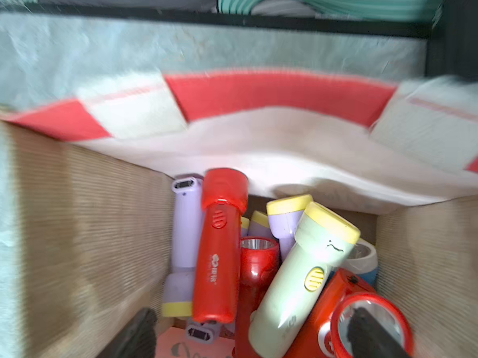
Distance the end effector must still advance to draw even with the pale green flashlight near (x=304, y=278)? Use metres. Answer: The pale green flashlight near (x=304, y=278): 0.092 m.
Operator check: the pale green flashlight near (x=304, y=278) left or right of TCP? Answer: Should be right.
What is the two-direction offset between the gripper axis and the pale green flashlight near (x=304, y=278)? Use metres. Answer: It's 0.045 m right and 0.078 m down.
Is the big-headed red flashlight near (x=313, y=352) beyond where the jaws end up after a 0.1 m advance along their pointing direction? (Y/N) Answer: N
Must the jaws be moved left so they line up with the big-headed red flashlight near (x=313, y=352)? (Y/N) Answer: N
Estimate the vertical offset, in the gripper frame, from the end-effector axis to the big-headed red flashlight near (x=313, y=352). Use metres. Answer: Nudge it 0.123 m down.
